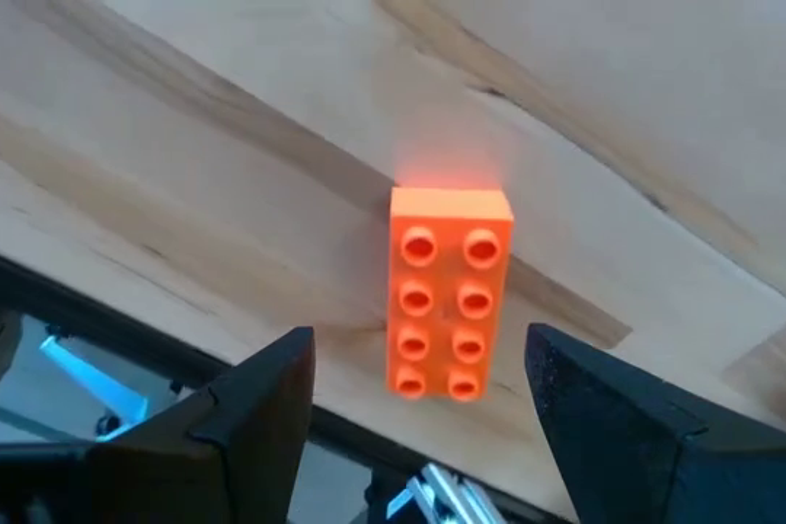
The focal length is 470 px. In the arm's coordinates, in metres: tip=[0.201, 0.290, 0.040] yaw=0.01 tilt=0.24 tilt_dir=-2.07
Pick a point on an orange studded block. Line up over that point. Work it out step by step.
Orange studded block: at (450, 223)
Spot straight below the gripper: (429, 288)
Offset right in the picture ~ 0.004 m
Offset up in the picture ~ 0.018 m
Picture right, in the arm's axes = (cos(yaw), sin(yaw)) = (cos(0.01), sin(0.01)) = (1.000, 0.010)
Picture up, in the arm's axes = (-sin(yaw), cos(yaw)) = (-0.010, 1.000)
Move = offset right * picture right + offset up * picture up = 0.004 * (1.000, 0.010) + 0.018 * (-0.010, 1.000) = (0.004, 0.018) m
Goal = tip + move = (0.201, 0.290) + (0.004, 0.018) = (0.205, 0.308) m
Distance to move = sqrt(0.004**2 + 0.018**2) = 0.018 m
Lined up before the move (within 0.02 m)? 0.018 < 0.02, so yes
